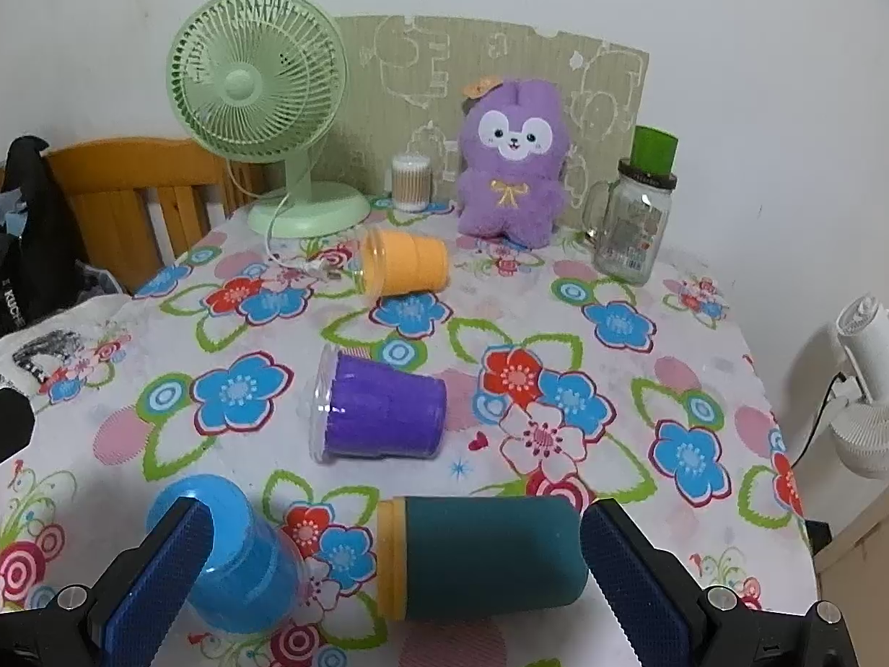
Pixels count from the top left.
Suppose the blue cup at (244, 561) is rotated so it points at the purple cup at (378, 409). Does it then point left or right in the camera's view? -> right
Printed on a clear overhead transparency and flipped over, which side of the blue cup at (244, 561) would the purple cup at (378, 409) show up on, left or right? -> left
